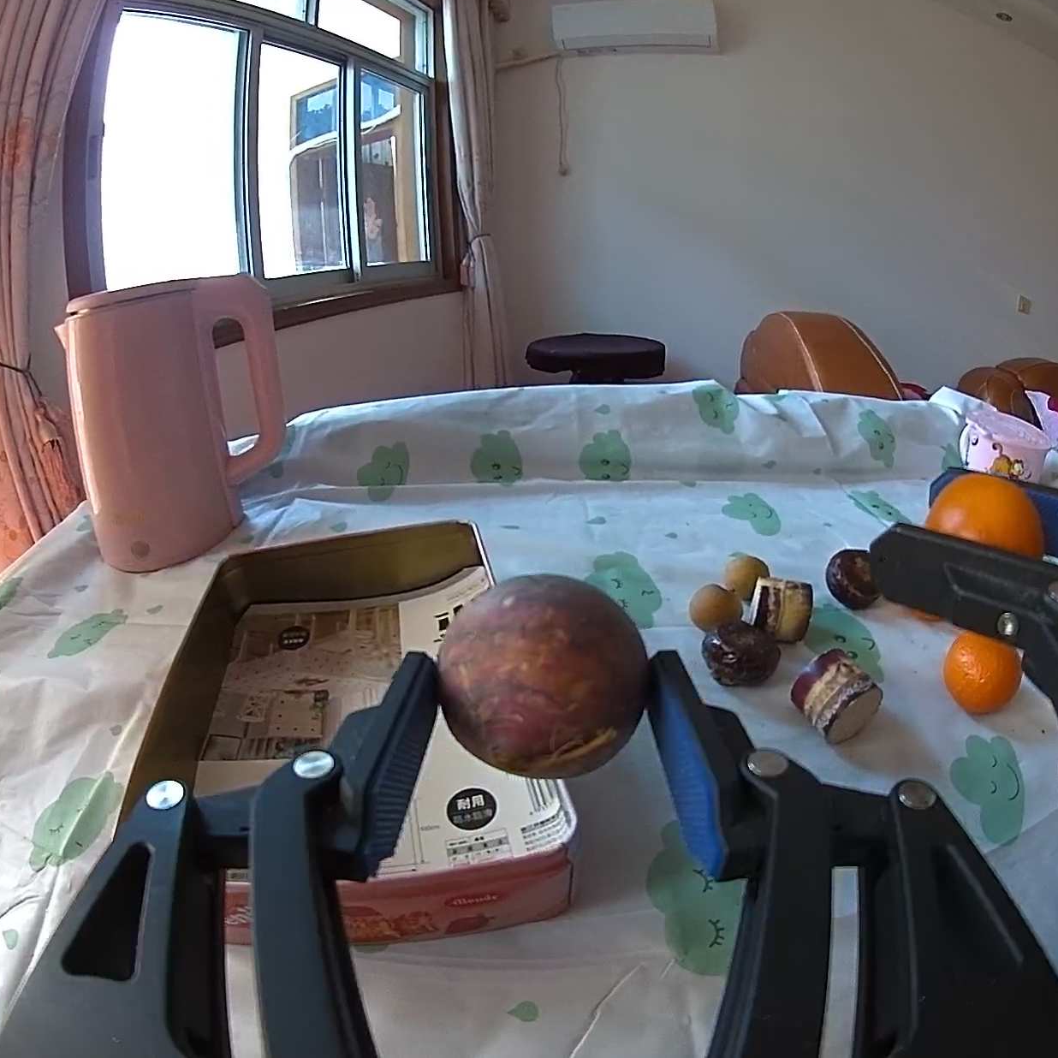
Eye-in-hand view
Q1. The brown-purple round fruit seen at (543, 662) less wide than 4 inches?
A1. Yes

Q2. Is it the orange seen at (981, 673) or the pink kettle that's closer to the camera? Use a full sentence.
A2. Comparing how far the orange seen at (981, 673) and the pink kettle are from the camera, the nearer is the orange.

